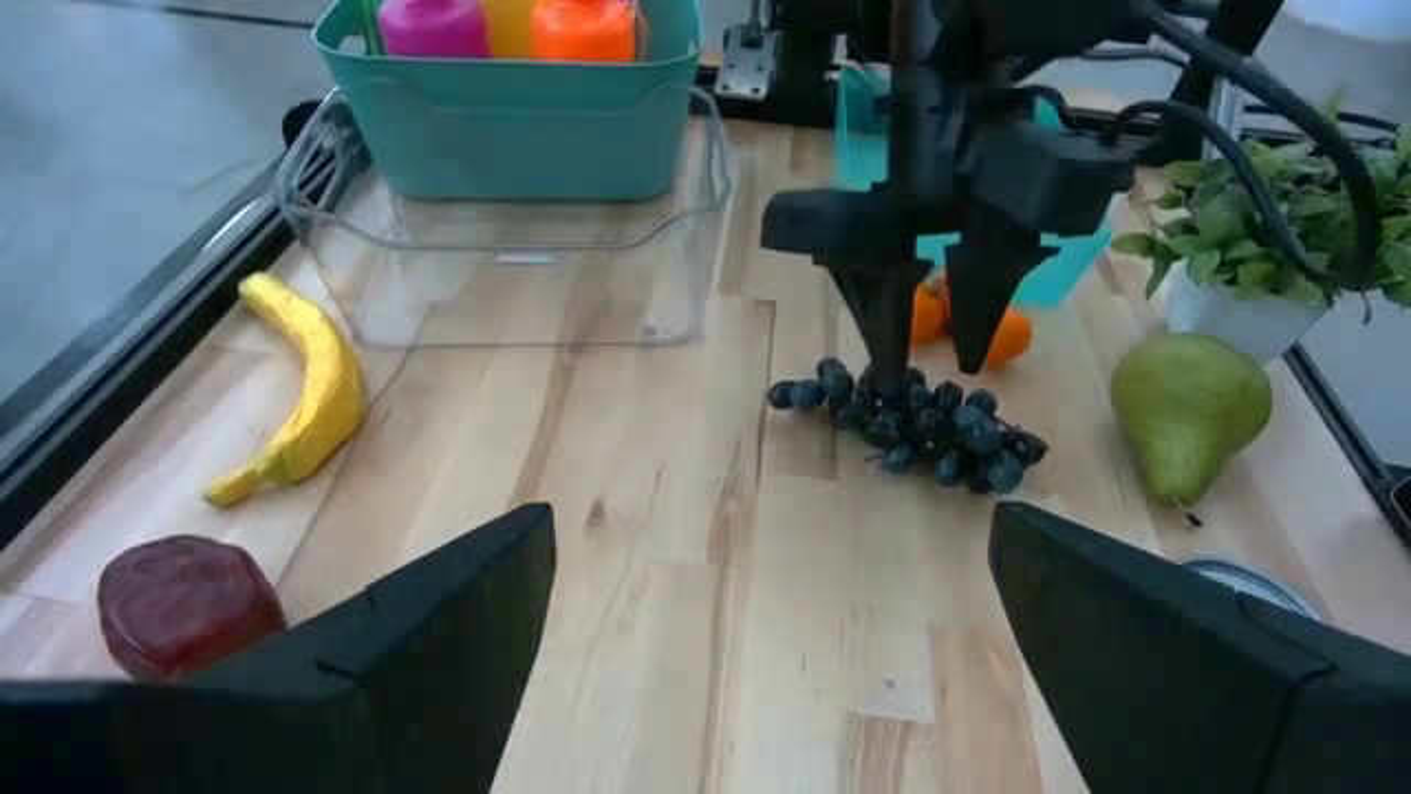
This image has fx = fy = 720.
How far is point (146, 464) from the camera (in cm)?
38.3
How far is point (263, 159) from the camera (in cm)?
228.5
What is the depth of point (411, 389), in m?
0.434
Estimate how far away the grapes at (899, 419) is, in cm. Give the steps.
Physical span ≈ 14.9 cm
Edges: (774, 383), (1039, 460)
Span in pixels = √((1039 − 774)² + (460 − 383)²) = 276 px
Distance = focal length × physical span ÷ span in pixels = 720 × 14.9 ÷ 276 = 38.9 cm
